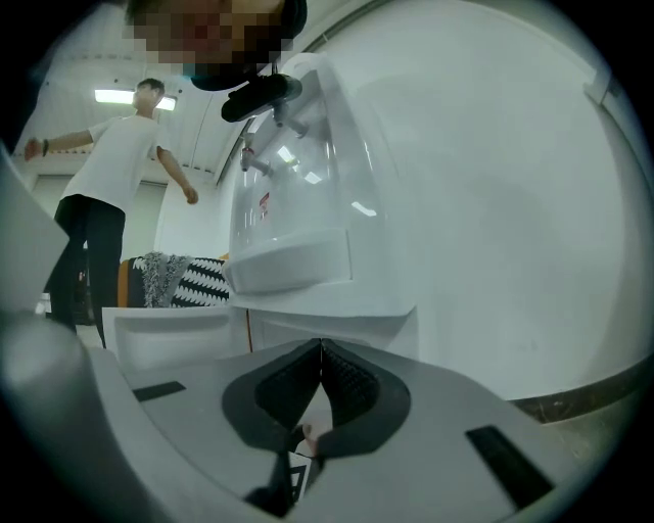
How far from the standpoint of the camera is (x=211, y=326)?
233 millimetres

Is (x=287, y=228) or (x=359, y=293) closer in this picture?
(x=359, y=293)

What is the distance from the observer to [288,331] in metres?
0.208

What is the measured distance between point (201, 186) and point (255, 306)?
11.546ft

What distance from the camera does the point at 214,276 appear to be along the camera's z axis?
1.647ft

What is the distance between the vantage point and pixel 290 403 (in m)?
0.067

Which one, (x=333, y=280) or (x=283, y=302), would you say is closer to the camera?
(x=333, y=280)

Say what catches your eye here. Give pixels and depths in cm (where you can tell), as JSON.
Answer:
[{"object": "white shirt", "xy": [113, 175]}, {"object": "clear door bin", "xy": [291, 256]}, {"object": "black-and-white patterned cushion", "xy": [189, 281], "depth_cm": 43.3}]

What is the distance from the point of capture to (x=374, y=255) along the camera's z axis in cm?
8.6

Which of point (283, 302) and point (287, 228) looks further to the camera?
point (287, 228)

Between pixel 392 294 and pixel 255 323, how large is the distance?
26.9 centimetres

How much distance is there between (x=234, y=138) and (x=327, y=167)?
107.95 inches

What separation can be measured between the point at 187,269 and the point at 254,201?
411 millimetres

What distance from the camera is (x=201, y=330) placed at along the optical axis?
0.732 ft

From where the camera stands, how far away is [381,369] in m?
0.064

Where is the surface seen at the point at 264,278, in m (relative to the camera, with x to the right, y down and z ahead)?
(-0.054, 0.014, 0.132)

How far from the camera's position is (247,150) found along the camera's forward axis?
0.746ft

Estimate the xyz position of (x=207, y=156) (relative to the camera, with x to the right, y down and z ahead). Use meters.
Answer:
(-2.145, -1.945, 2.097)
